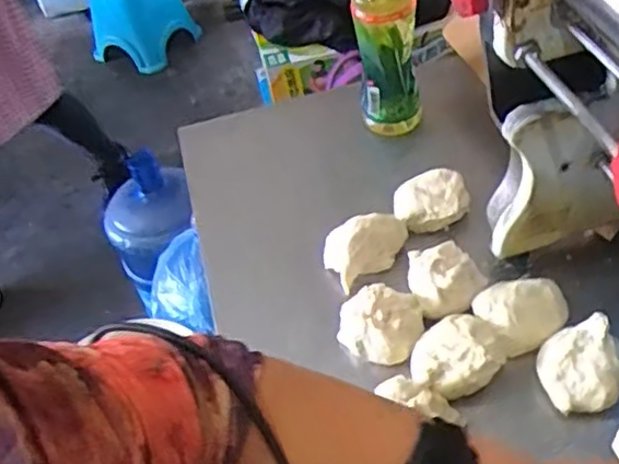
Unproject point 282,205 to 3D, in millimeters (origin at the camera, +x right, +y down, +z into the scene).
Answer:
(-34, -35, 940)

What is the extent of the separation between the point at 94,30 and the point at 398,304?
7.246 feet

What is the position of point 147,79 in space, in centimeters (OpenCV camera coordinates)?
(-51.5, -48.6, 233.6)

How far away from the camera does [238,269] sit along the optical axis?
3.289 ft

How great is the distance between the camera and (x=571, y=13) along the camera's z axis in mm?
484

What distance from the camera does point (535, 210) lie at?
2.042 ft

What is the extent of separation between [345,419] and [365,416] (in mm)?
12

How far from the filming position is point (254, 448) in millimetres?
357

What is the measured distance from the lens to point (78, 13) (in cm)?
253.2

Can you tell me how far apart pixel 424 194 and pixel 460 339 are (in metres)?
0.183

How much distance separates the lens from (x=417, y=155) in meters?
0.808

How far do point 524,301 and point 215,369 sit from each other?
1.089ft

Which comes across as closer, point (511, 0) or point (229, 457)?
point (229, 457)

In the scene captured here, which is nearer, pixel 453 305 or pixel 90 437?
pixel 90 437

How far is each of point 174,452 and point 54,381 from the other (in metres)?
0.065

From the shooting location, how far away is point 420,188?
72.1cm

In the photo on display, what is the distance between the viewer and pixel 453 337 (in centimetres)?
59.4

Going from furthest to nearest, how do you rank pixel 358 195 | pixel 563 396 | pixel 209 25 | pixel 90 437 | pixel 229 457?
pixel 209 25
pixel 358 195
pixel 563 396
pixel 229 457
pixel 90 437

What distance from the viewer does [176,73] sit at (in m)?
2.354

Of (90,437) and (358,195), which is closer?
(90,437)

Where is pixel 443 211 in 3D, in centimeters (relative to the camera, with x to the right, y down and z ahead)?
(13.5, -2.0, 71.1)

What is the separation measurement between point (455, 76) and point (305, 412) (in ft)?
1.948

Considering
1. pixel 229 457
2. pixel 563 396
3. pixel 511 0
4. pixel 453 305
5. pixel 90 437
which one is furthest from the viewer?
pixel 453 305
